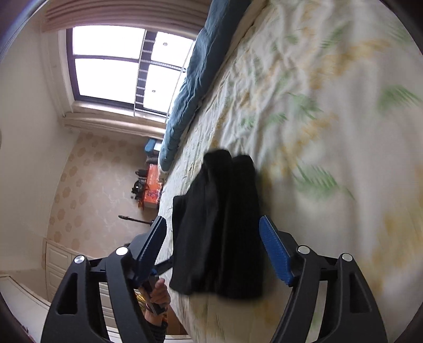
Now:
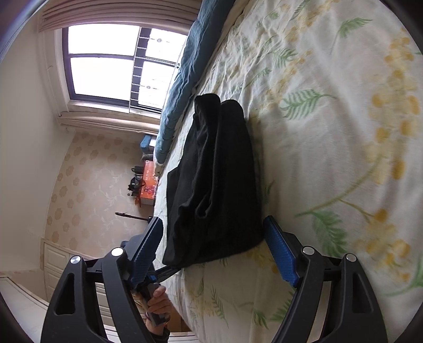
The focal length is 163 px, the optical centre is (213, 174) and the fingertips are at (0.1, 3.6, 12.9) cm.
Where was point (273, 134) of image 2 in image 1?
[283, 208]
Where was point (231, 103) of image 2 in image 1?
[243, 160]
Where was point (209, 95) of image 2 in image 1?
[219, 152]
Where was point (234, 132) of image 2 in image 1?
[244, 195]
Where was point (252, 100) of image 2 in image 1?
[264, 152]
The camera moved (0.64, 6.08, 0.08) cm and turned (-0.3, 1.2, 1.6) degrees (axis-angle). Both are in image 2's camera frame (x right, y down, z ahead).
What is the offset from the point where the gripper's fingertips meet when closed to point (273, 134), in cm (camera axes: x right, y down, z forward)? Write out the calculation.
Match in image 1: (283, 208)
Lens distortion: small
Without the rotation = (283, 208) rotated by (0.3, -1.2, -1.6) degrees = (280, 205)
Shift in y = 205 − 134 = 71 px
Pixels from centre = 205 − 174 = 31 px
Depth = (focal length × move down − pixels from centre × move ahead) ÷ shift = (163 × 6.08 − 31 × 0.08) ÷ 71 = (991.04 − 2.48) ÷ 71 = 988.56 ÷ 71 = 13.9 cm
Right of the camera ≈ 5.5 cm
Down from the camera ≈ -3.7 cm
Offset = (right, down, depth) − fingertips = (5.5, -3.7, 13.9) − (0.1, 3.6, 12.9) = (5.4, -7.3, 1.0) cm
Is that point where the fingertips would close? no
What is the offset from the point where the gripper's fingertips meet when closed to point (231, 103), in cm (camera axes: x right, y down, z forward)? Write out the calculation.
Match in image 1: (243, 160)
Lens distortion: too large to triangulate
Depth by eye ≈ 16.5 cm
Right of the camera ≈ 2.0 cm
Down from the camera ≈ -7.9 cm
Offset = (right, down, depth) − fingertips = (2.0, -7.9, 16.5) − (0.1, 3.6, 12.9) = (1.9, -11.5, 3.6) cm
Is that point where the fingertips would close? no
